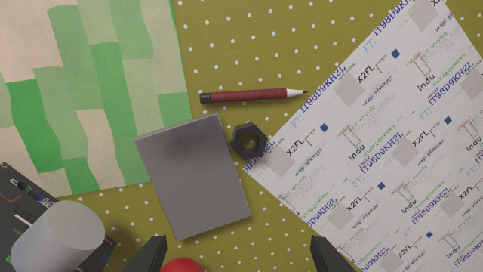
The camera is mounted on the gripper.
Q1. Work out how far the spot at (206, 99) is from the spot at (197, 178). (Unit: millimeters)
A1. 62

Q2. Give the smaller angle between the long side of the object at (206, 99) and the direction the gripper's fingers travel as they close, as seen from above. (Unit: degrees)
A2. 3

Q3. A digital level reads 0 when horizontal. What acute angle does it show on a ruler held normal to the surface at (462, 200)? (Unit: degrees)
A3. 90

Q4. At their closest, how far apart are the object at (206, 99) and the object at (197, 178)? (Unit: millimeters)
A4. 6

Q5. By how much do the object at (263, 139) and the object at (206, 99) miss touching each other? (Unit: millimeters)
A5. 17

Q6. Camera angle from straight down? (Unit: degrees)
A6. 16

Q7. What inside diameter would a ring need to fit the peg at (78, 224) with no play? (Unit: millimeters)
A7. 37

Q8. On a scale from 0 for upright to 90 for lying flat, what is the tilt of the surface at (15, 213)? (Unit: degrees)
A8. 0

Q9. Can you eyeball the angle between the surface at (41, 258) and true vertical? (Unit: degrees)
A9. 82

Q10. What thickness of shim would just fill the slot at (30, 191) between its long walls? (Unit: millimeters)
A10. 7

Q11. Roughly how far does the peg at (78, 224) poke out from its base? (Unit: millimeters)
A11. 31

